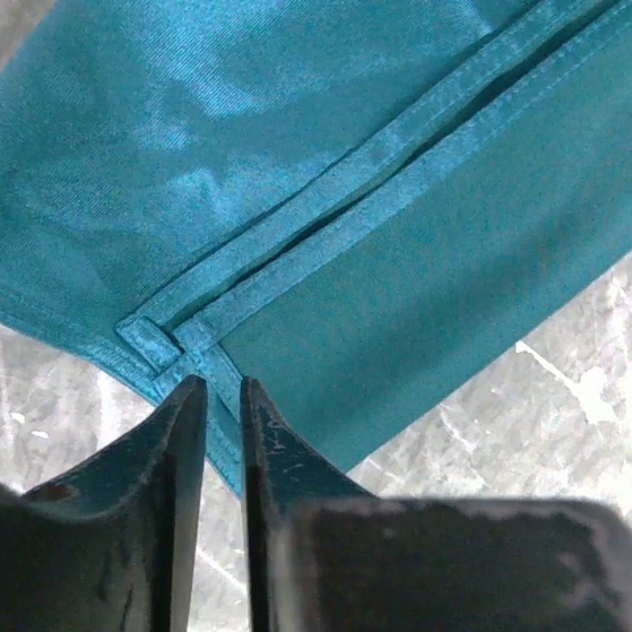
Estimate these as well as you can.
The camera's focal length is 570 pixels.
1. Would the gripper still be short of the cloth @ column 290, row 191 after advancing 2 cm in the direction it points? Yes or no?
Yes
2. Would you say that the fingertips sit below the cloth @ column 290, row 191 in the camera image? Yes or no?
Yes
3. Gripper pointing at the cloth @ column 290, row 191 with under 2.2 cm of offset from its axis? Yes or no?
No
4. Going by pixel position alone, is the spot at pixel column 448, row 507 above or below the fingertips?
Below
